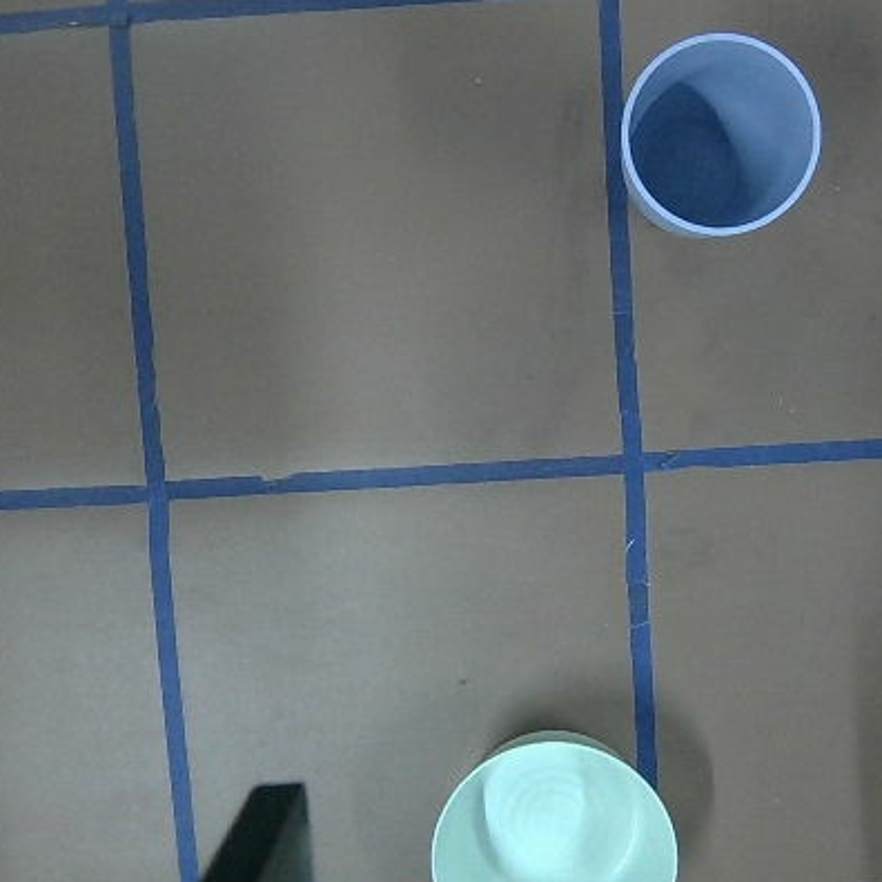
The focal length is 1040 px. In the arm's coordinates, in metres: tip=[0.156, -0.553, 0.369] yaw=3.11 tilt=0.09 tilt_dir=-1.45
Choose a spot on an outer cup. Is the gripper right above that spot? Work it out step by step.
Outer cup: pixel (722, 128)
Going straight down, the gripper lands at: (578, 523)
Gap right in the image ≈ 0.075 m
Gap up in the image ≈ 0.193 m
Image right, in the arm's axes = (cos(yaw), sin(yaw)) = (cos(3.11), sin(3.11)) = (-1.000, 0.032)
Image up, in the arm's axes = (-sin(yaw), cos(yaw)) = (-0.032, -1.000)
Move = gap right · image right + gap up · image up = 0.075 · (-1.000, 0.032) + 0.193 · (-0.032, -1.000) = (-0.081, -0.191) m
Target = tip + move = (0.156, -0.553) + (-0.081, -0.191) = (0.075, -0.744) m
Length of the move = √((-0.081)² + (-0.191)²) = 0.207 m
Lined up (within 0.02 m)? 0.207 ≥ 0.02, so no
